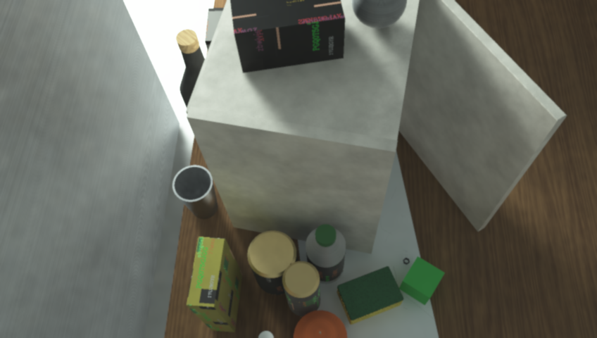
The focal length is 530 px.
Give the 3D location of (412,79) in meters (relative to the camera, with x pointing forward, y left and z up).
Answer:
(0.858, -0.184, 0.144)

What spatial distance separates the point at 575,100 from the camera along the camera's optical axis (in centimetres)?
102.3

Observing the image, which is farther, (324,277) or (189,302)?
(324,277)

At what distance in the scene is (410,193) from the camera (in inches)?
37.42

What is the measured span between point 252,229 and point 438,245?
0.320 meters

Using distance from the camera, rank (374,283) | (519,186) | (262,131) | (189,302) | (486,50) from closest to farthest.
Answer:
1. (262,131)
2. (486,50)
3. (189,302)
4. (374,283)
5. (519,186)

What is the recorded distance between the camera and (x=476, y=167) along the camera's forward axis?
807 millimetres

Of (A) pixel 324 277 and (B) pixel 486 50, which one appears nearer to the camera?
(B) pixel 486 50

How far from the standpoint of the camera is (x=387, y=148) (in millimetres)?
589

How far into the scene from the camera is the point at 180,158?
1939 millimetres

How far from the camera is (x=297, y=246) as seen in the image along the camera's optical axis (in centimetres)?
91.5

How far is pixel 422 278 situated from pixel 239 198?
31.0 centimetres

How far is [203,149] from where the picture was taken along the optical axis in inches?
27.02

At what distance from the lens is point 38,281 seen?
3.427 feet

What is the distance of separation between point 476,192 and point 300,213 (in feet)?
0.928

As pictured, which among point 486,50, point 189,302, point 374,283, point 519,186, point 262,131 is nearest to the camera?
point 262,131

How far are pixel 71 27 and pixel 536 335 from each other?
3.570ft

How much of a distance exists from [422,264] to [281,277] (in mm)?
226

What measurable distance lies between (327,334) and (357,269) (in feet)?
0.493

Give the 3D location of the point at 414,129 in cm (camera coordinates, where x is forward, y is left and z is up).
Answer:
(94.2, -20.5, 7.0)

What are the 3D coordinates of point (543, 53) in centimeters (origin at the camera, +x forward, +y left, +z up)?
(107.7, -49.6, 23.4)

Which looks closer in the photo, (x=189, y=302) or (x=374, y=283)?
(x=189, y=302)

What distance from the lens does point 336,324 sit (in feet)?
2.587
